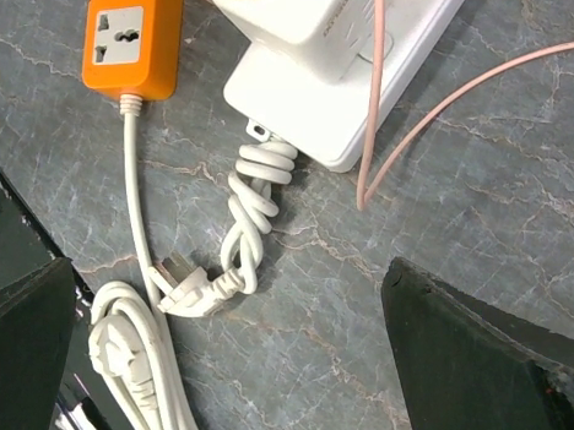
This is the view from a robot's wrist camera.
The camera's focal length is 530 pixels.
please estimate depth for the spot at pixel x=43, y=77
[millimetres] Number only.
357
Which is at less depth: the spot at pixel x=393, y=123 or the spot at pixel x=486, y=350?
spot at pixel x=486, y=350
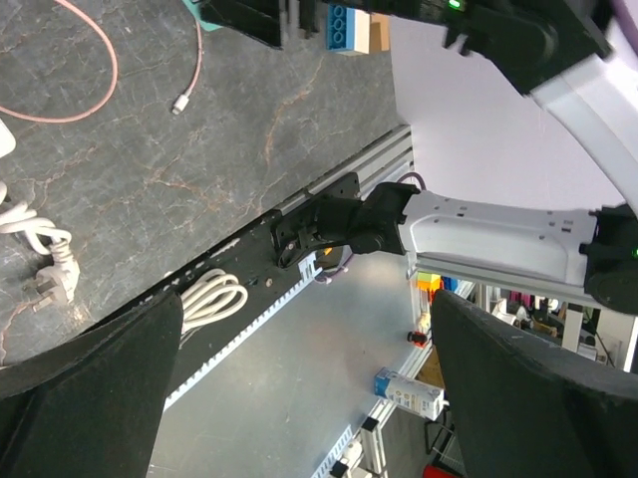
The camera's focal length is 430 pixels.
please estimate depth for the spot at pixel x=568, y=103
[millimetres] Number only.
302
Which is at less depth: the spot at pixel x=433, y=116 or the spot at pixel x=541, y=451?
spot at pixel x=541, y=451
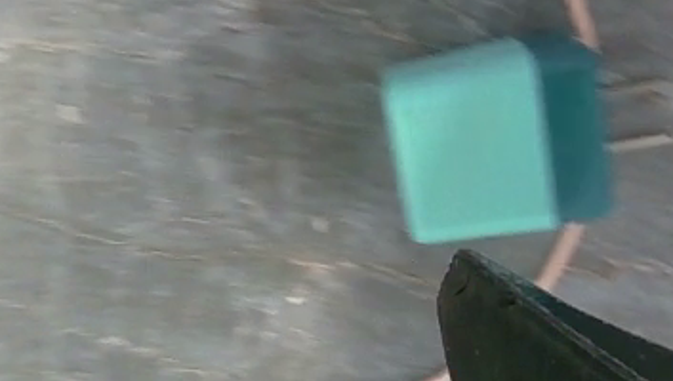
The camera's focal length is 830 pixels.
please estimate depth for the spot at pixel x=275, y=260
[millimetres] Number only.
227
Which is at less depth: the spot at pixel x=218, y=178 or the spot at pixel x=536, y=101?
spot at pixel x=536, y=101
